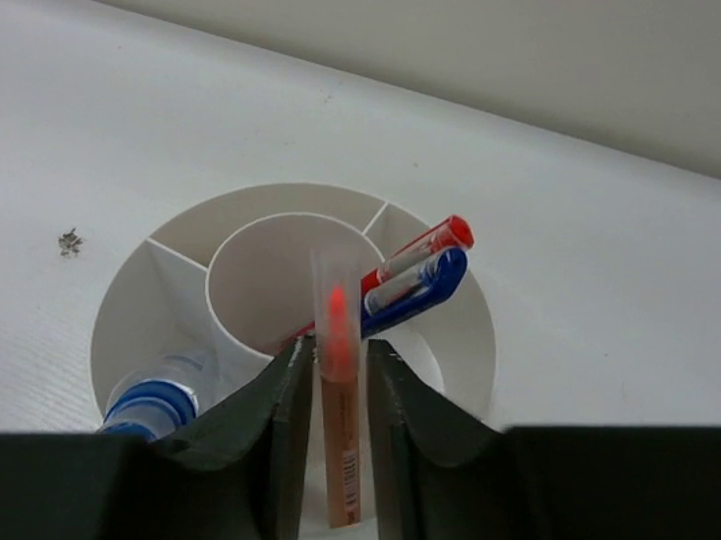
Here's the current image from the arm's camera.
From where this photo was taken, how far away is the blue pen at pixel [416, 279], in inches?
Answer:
5.6 inches
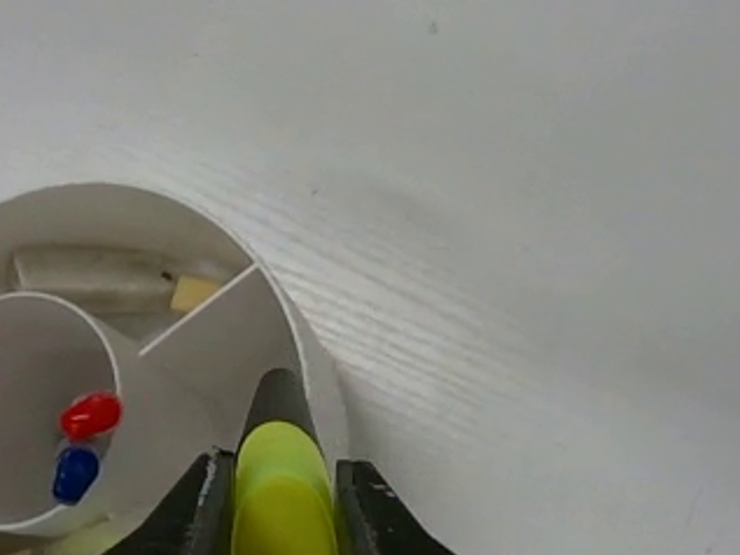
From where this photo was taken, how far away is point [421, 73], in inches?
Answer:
14.7 inches
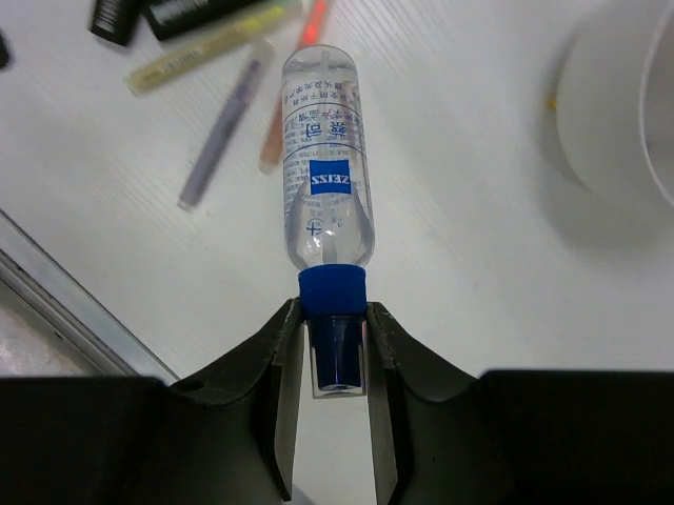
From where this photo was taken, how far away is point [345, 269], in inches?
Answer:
5.1 inches
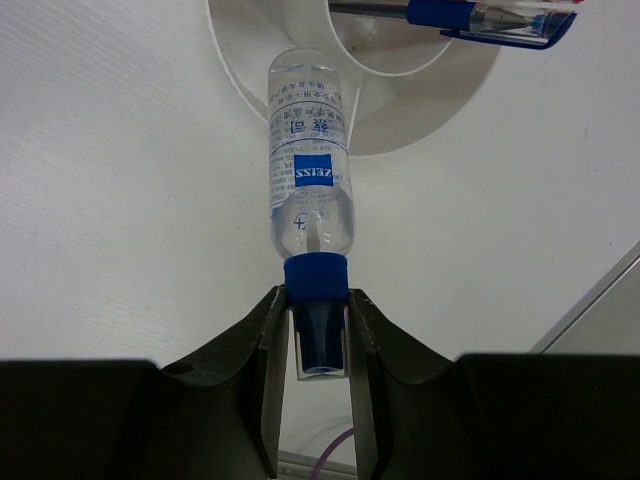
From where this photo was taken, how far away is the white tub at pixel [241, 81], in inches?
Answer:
10.2 inches
